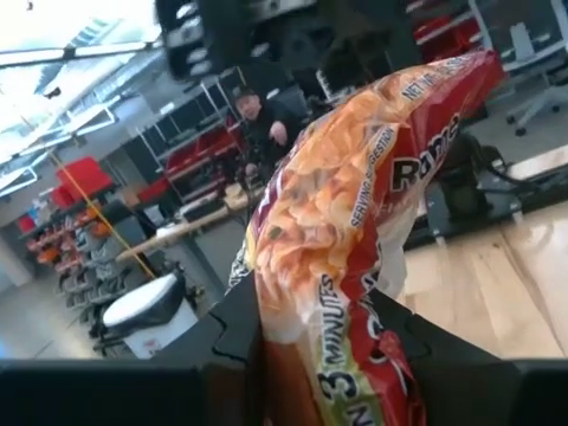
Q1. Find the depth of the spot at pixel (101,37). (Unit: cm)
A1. 385.3cm

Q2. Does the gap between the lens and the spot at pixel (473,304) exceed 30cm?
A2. yes

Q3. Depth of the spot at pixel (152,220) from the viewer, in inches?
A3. 99.7in

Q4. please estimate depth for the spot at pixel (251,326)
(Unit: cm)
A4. 7.0cm

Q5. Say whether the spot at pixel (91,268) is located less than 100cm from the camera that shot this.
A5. no

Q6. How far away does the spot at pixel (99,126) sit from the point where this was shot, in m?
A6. 4.718m

